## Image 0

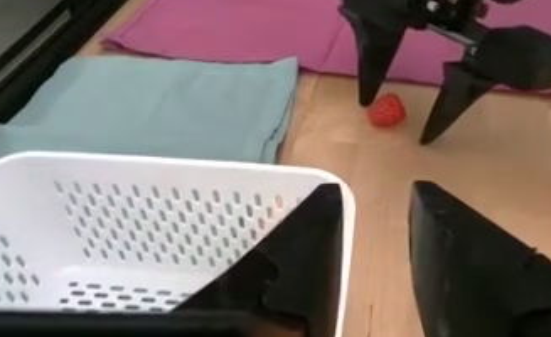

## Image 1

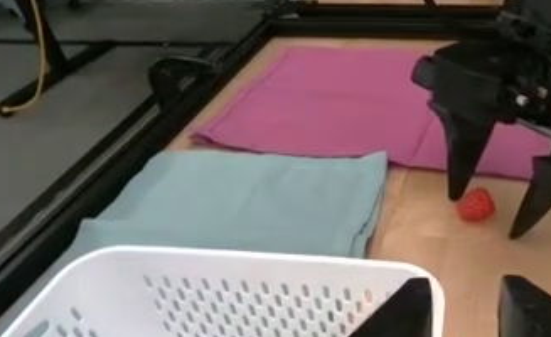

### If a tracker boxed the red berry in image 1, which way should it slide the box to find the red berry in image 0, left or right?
Left

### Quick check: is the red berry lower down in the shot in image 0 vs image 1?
No

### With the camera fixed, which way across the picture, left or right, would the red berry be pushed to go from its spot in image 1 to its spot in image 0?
Left

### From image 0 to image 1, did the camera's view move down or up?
Up

